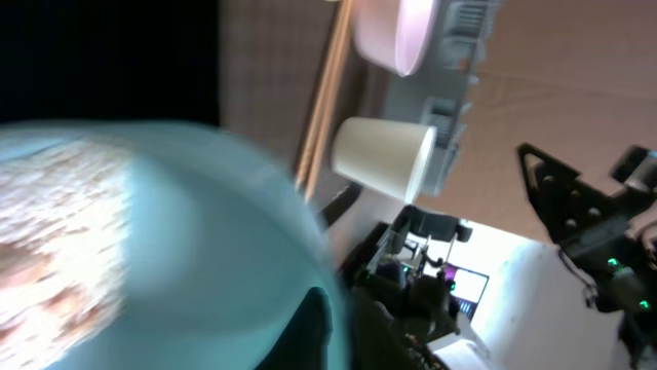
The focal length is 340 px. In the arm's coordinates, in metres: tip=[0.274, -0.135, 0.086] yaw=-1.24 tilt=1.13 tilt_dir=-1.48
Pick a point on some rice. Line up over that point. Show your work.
Rice: pixel (63, 185)
Going straight down, the gripper lands at: (143, 219)
Error right in the picture ≈ -0.013 m
Error up in the picture ≈ 0.023 m
Picture right, in the arm's axes = (cos(yaw), sin(yaw)) = (cos(-1.24), sin(-1.24)) = (0.325, -0.946)
Picture up, in the arm's axes = (-sin(yaw), cos(yaw)) = (0.946, 0.325)
Move = error right * picture right + error up * picture up = -0.013 * (0.325, -0.946) + 0.023 * (0.946, 0.325) = (0.018, 0.020) m
Goal = tip + move = (0.274, -0.135) + (0.018, 0.020) = (0.292, -0.115) m
Length of the move = sqrt(0.018^2 + 0.020^2) = 0.027 m
Lined up already (within 0.02 m)? 0.027 >= 0.02, so no
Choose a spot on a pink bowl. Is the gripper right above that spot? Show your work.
Pink bowl: pixel (393, 25)
Going straight down, the gripper lands at: (143, 219)
Error right in the picture ≈ 0.222 m
Error up in the picture ≈ 0.023 m
Picture right, in the arm's axes = (cos(yaw), sin(yaw)) = (cos(-1.24), sin(-1.24)) = (0.325, -0.946)
Picture up, in the arm's axes = (-sin(yaw), cos(yaw)) = (0.946, 0.325)
Move = error right * picture right + error up * picture up = 0.222 * (0.325, -0.946) + 0.023 * (0.946, 0.325) = (0.094, -0.203) m
Goal = tip + move = (0.274, -0.135) + (0.094, -0.203) = (0.368, -0.338) m
Length of the move = sqrt(0.094^2 + (-0.203)^2) = 0.224 m
Lined up (within 0.02 m)? 0.224 >= 0.02, so no
